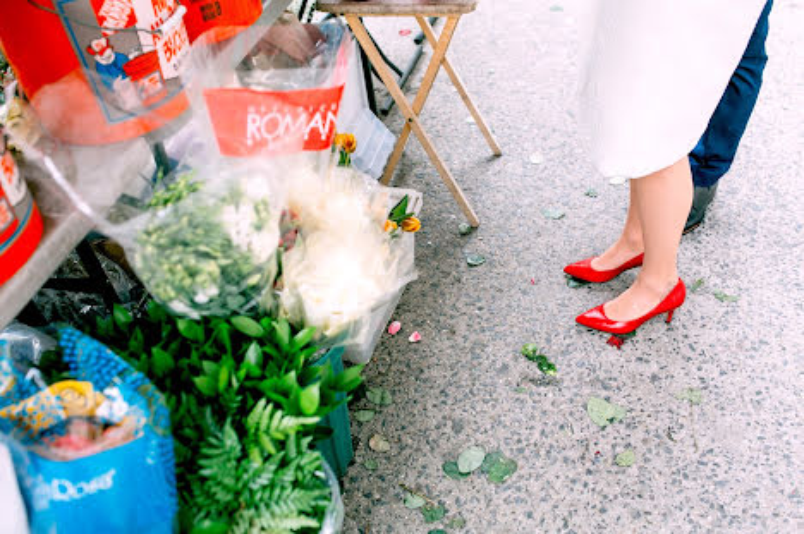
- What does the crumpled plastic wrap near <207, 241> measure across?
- roughly 0.25 m
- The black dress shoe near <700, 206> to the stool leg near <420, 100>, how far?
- roughly 0.73 m
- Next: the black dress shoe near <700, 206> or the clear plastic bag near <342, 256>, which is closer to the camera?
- the clear plastic bag
